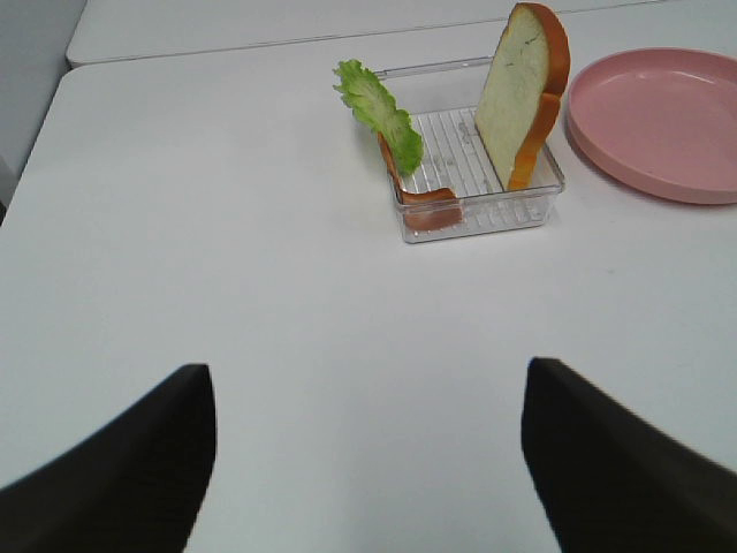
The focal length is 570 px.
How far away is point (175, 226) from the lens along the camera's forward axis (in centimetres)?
49.6

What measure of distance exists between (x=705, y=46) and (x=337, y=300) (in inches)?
20.65

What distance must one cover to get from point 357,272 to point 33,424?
0.246 metres

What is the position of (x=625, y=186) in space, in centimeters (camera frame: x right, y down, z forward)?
(22.8, -5.8, 50.4)

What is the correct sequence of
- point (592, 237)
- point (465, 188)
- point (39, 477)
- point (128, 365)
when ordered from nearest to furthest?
point (39, 477) → point (128, 365) → point (592, 237) → point (465, 188)

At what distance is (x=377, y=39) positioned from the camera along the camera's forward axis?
2.244 feet

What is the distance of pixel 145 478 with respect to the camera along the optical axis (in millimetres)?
86

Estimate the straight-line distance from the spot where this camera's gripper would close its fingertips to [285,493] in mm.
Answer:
257

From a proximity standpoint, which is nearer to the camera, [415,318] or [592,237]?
[415,318]

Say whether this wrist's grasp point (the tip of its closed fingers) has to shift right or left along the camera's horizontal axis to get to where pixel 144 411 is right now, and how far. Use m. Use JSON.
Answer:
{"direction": "left", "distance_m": 0.037}

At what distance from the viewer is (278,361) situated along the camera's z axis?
40.4cm

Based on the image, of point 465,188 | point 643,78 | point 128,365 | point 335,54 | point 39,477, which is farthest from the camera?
point 335,54

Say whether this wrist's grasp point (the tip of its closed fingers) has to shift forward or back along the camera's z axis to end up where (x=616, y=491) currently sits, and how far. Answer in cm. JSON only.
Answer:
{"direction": "back", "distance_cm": 3.8}

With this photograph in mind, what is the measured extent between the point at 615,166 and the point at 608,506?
457 millimetres

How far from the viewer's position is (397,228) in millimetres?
483

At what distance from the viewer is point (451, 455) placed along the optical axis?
1.165 feet

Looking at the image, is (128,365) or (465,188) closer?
(128,365)

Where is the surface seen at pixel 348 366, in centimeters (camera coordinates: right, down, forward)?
(-1.3, 8.1, 39.9)

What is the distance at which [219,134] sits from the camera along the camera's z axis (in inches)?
22.73

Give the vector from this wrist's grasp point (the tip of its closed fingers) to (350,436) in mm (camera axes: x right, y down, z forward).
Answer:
(-10, 87, 246)

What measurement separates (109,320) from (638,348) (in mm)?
385

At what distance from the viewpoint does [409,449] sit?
359 millimetres

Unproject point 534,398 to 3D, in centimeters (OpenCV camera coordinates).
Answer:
(3.3, 2.9, 11.3)

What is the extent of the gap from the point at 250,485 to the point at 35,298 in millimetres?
239

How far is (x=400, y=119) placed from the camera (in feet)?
1.629

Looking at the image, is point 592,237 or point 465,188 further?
point 465,188

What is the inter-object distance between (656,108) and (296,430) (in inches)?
18.15
